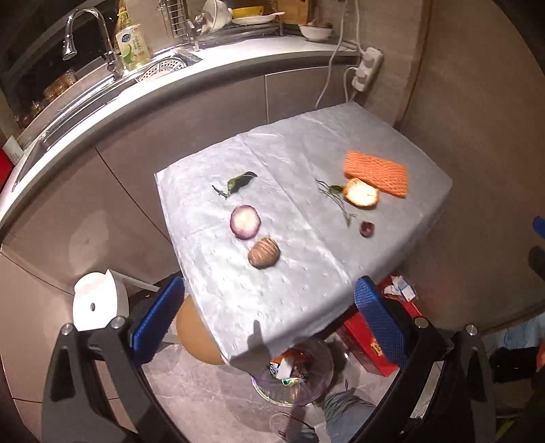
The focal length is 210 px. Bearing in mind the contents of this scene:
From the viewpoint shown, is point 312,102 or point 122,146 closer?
point 122,146

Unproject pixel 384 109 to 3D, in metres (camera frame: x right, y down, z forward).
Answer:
(0.373, -0.363, 0.532)

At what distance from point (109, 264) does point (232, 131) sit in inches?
26.20

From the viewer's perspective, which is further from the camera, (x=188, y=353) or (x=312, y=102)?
(x=188, y=353)

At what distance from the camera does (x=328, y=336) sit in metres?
0.833

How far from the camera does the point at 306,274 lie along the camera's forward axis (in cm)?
27.5

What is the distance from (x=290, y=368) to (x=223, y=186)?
0.720 meters

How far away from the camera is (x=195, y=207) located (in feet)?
1.128

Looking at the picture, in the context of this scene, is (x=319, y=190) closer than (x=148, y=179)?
Yes

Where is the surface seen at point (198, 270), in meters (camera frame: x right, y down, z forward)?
(-0.102, 0.070, 0.285)

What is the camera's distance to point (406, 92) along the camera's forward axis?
1.246ft

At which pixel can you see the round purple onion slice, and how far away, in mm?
(245, 222), 304 mm

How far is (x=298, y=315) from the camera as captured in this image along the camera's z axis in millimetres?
248

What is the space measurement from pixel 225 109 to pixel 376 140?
37.7 cm

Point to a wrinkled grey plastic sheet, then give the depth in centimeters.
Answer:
(306,279), 27.2 centimeters

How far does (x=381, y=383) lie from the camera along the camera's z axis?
0.668 m

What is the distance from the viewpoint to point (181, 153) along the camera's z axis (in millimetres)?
495

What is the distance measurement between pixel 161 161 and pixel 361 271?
20.11 inches

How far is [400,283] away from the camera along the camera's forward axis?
675mm
